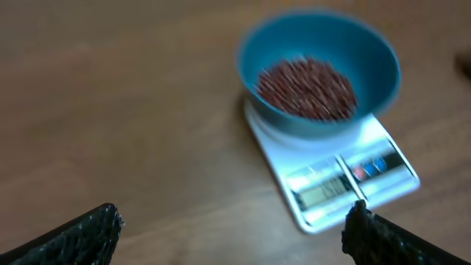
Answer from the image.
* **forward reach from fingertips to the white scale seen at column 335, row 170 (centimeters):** 16.1
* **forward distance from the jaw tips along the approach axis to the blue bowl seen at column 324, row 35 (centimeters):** 26.4
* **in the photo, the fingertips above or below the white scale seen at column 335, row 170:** below
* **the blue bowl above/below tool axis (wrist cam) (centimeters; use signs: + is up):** +5.0
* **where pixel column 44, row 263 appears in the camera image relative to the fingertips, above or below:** below
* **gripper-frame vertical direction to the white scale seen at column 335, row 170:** down
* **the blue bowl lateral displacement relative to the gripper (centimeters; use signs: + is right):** +11.5
